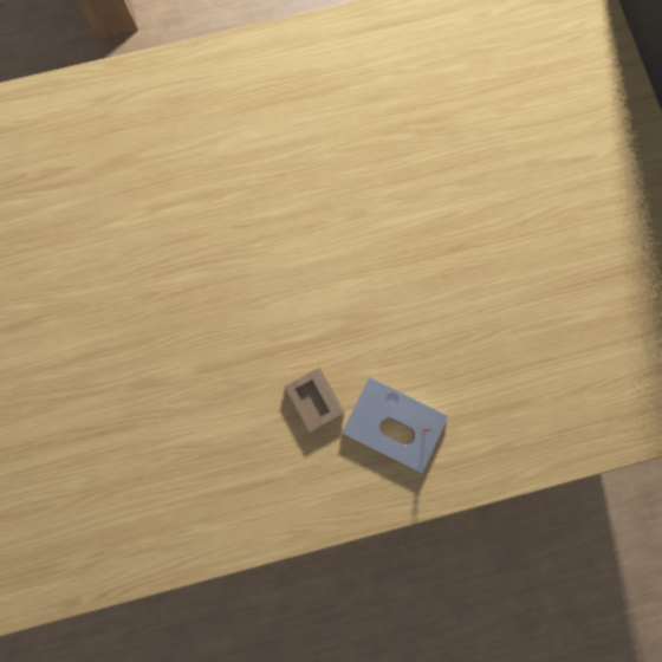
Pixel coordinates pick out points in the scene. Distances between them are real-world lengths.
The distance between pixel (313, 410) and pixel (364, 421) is 8 cm.
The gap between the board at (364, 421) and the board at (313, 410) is 1 cm.
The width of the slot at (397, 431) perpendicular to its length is 3 cm.
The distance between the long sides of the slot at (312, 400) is 3 cm.
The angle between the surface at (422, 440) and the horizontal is 0 deg.
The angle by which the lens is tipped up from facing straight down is 10 deg.
